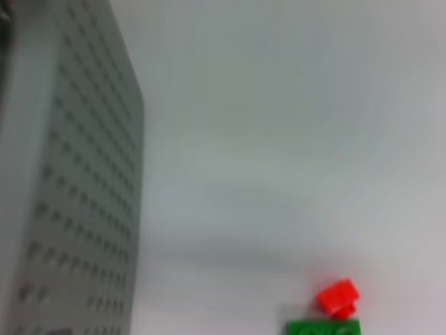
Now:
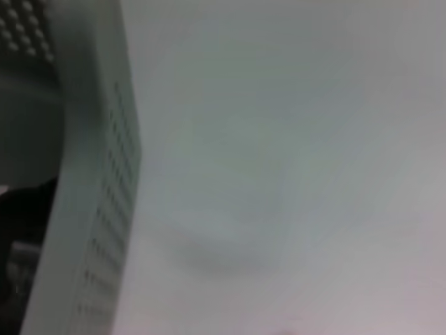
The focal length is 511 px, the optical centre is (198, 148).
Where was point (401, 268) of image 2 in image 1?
[429, 187]
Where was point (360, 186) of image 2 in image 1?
[376, 109]
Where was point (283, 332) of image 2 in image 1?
[310, 265]
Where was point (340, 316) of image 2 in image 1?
[369, 242]
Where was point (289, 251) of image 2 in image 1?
[307, 183]
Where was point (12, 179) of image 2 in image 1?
hidden
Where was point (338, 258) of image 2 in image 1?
[359, 185]
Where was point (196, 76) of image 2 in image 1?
[194, 23]
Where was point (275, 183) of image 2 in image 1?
[285, 117]
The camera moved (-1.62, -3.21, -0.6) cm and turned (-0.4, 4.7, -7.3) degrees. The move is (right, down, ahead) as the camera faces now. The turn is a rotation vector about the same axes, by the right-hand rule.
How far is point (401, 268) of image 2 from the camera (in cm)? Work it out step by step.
Match in image 1: (429, 187)
Lens distortion: small
Corrected for the turn = (429, 187) rotated by (0.4, -4.7, 7.3) degrees = (374, 208)
Parallax in y = 208 - 268 = -60 px
Pixels from centre = 208 - 148 = 60 px
Depth = (focal length * move down - pixels from centre * move ahead) / parallax = (511 * (-3.21) - 60 * (-0.6)) / (-60) = (-1640.31 - (-36)) / (-60) = -1604.31 / (-60) = 26.7 cm
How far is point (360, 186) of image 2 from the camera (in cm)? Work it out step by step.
Match in image 1: (376, 109)
Lens distortion: small
Corrected for the turn = (376, 109) rotated by (0.4, -4.7, 7.3) degrees = (334, 126)
Parallax in y = 126 - 186 = -60 px
Pixels from centre = 126 - 148 = -22 px
Depth = (focal length * move down - pixels from centre * move ahead) / parallax = (511 * (-3.21) - (-22) * (-0.6)) / (-60) = (-1640.31 - 13.2) / (-60) = -1653.51 / (-60) = 27.6 cm
